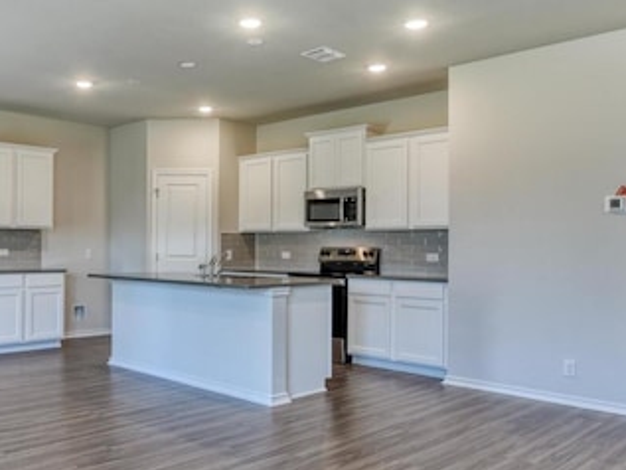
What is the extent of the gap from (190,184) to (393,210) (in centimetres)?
285

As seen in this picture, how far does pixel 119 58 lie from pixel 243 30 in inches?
51.6

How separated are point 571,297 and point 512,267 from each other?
1.65ft

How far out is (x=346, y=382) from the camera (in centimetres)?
572

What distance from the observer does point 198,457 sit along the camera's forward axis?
3587 millimetres

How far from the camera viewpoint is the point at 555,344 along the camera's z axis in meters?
5.07

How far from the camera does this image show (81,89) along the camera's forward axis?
6514 mm

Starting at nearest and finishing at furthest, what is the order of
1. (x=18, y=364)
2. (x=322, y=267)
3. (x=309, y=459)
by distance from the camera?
(x=309, y=459)
(x=18, y=364)
(x=322, y=267)

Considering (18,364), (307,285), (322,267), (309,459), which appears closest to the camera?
(309,459)

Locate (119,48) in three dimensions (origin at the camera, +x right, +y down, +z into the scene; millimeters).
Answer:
(-1576, -1509, 5138)

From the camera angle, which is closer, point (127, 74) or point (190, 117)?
point (127, 74)

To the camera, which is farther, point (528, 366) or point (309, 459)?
point (528, 366)

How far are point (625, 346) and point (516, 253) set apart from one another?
1.02 m

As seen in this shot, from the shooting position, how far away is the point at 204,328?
5.33 m

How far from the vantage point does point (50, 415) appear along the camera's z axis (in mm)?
4369

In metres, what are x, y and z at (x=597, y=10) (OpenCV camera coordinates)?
(1.85, -1.47, 4.41)

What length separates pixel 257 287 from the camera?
184 inches

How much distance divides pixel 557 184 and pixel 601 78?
82 centimetres

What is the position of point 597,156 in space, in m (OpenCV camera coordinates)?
(2.07, -0.57, 4.91)

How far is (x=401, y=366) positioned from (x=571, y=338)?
1.71 meters

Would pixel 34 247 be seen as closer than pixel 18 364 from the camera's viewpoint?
No

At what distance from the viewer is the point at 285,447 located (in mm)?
3812

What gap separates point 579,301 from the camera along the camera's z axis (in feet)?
16.3
